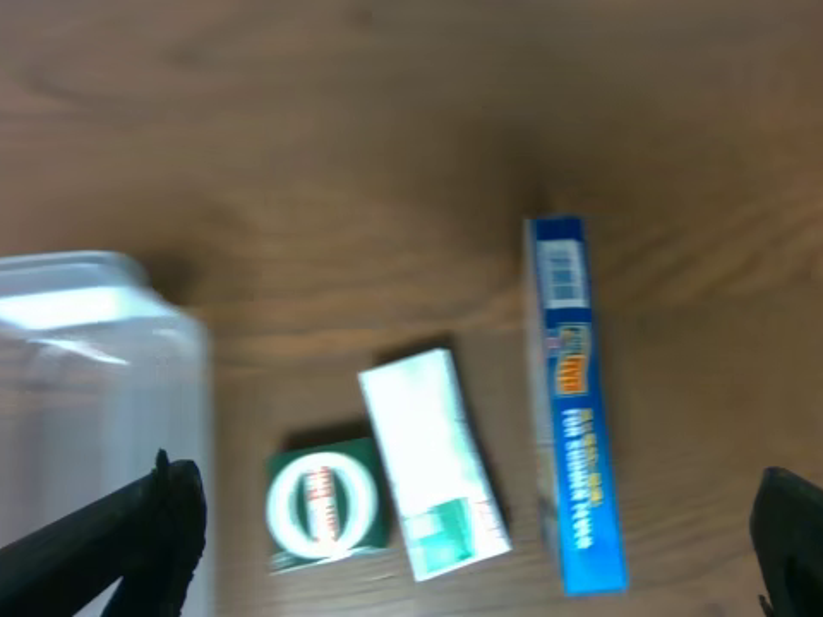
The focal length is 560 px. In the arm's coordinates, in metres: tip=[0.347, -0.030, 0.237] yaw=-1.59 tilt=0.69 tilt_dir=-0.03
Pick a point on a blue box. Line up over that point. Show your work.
Blue box: pixel (582, 532)
Going straight down, the gripper lands at: (475, 472)
Error right in the image ≈ 0.044 m
Error up in the image ≈ -0.022 m
Image right, in the arm's axes = (cos(yaw), sin(yaw)) = (cos(-1.59), sin(-1.59)) = (-0.019, -1.000)
Image up, in the arm's axes = (-sin(yaw), cos(yaw)) = (1.000, -0.019)
Move = error right × image right + error up × image up = 0.044 × (-0.019, -1.000) + (-0.022) × (1.000, -0.019) = (-0.023, -0.044) m
Target = tip + move = (0.347, -0.030) + (-0.023, -0.044) = (0.324, -0.074) m
Distance to move = √((-0.023)² + (-0.044)²) = 0.050 m
Lined up to begin with (within 0.02 m)? 0.050 ≥ 0.02, so no
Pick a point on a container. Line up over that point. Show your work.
Container: pixel (72, 359)
Going straight down, the gripper lands at: (475, 472)
Error right in the image ≈ -0.258 m
Error up in the image ≈ 0.067 m
Image right, in the arm's axes = (cos(yaw), sin(yaw)) = (cos(-1.59), sin(-1.59)) = (-0.019, -1.000)
Image up, in the arm's axes = (-sin(yaw), cos(yaw)) = (1.000, -0.019)
Move = error right × image right + error up × image up = -0.258 × (-0.019, -1.000) + 0.067 × (1.000, -0.019) = (0.072, 0.257) m
Target = tip + move = (0.347, -0.030) + (0.072, 0.257) = (0.419, 0.227) m
Distance to move = √(0.072² + 0.257²) = 0.267 m
Lined up to begin with (within 0.02 m)? 0.267 ≥ 0.02, so no
